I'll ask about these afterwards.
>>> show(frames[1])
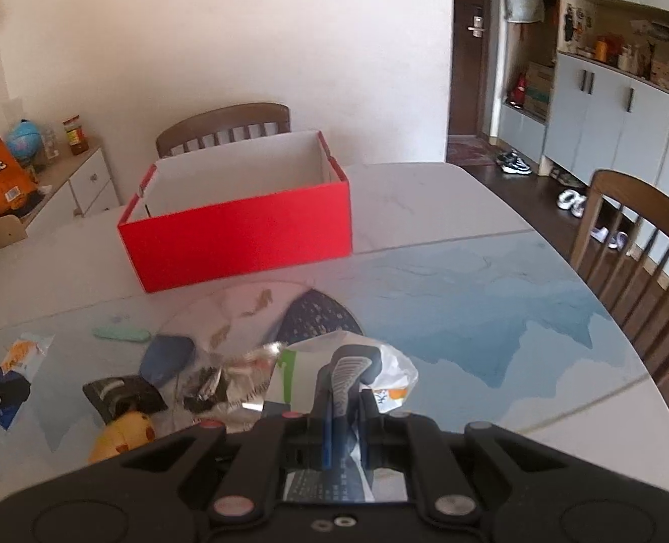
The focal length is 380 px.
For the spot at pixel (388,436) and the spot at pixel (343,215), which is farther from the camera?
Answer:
the spot at pixel (343,215)
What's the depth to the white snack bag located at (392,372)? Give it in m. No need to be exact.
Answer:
roughly 0.15 m
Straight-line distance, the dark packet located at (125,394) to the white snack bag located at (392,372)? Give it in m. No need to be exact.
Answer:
roughly 0.27 m
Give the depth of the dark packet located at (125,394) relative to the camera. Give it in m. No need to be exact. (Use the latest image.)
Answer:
roughly 0.29 m
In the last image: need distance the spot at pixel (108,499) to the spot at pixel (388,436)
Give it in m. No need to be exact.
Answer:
roughly 0.07 m
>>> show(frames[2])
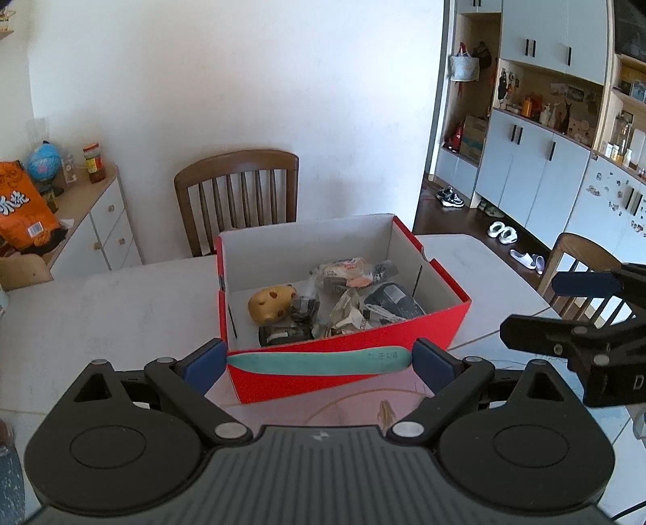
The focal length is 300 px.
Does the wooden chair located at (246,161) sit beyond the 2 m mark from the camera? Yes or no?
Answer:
no
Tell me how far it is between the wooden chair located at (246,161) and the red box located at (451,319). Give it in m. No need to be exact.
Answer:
roughly 0.90 m
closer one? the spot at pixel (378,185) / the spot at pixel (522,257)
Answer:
the spot at pixel (378,185)
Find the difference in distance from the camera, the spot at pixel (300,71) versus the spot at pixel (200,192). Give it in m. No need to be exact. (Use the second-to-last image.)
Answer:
roughly 0.55 m
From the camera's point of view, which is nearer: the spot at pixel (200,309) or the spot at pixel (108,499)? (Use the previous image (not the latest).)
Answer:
the spot at pixel (108,499)
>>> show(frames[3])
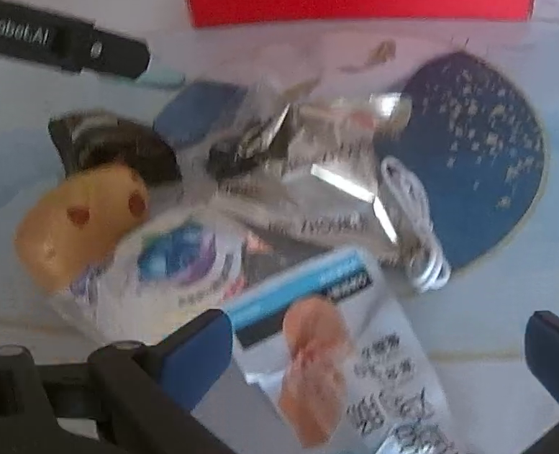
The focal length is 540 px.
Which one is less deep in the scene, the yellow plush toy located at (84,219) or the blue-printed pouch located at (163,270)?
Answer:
the blue-printed pouch
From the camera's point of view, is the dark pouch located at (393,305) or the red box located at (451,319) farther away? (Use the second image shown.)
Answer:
the dark pouch
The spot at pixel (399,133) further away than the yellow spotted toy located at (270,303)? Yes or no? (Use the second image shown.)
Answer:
yes
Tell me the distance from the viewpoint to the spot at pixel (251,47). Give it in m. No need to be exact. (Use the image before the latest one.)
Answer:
roughly 0.80 m
